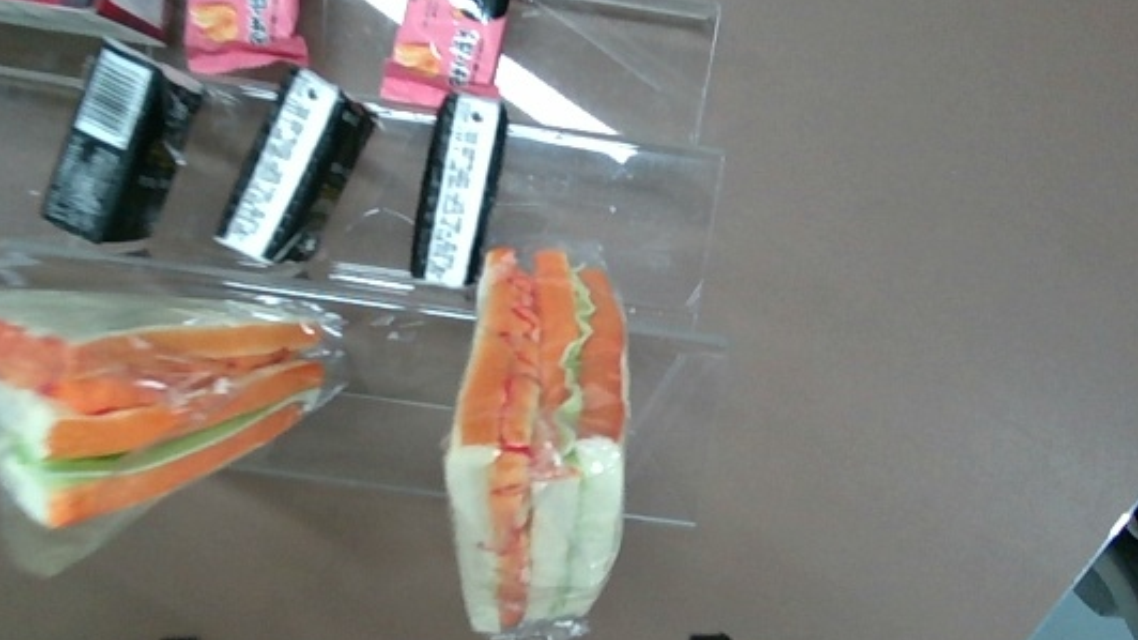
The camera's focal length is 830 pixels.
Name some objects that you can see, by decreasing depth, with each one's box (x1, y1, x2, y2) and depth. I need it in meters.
1. black small package: [411, 94, 509, 287]; 0.315 m
2. black small package: [216, 68, 374, 263]; 0.314 m
3. black small package: [43, 41, 203, 244]; 0.313 m

